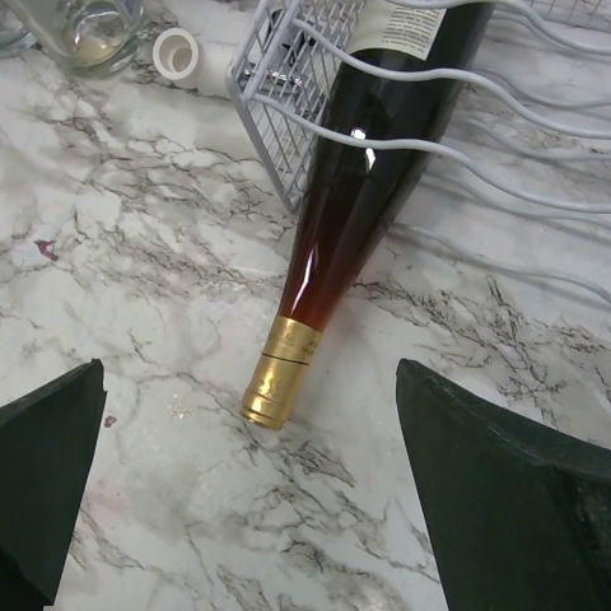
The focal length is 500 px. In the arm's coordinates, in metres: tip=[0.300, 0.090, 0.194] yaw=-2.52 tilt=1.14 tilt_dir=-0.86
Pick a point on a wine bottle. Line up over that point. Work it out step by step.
Wine bottle: pixel (358, 190)
Going straight down, the gripper lands at: (316, 411)
Gap right in the image ≈ 0.035 m
Gap up in the image ≈ 0.116 m
Image right, in the arm's axes = (cos(yaw), sin(yaw)) = (cos(-2.52), sin(-2.52)) = (-0.813, -0.582)
Image up, in the arm's axes = (-sin(yaw), cos(yaw)) = (0.582, -0.813)
Move = gap right × image right + gap up × image up = 0.035 × (-0.813, -0.582) + 0.116 × (0.582, -0.813) = (0.039, -0.115) m
New position = tip + move = (0.300, 0.090) + (0.039, -0.115) = (0.339, -0.025) m
Distance to move = √(0.039² + (-0.115)²) = 0.121 m
Lined up before the move (within 0.02 m)? 0.121 ≥ 0.02, so no
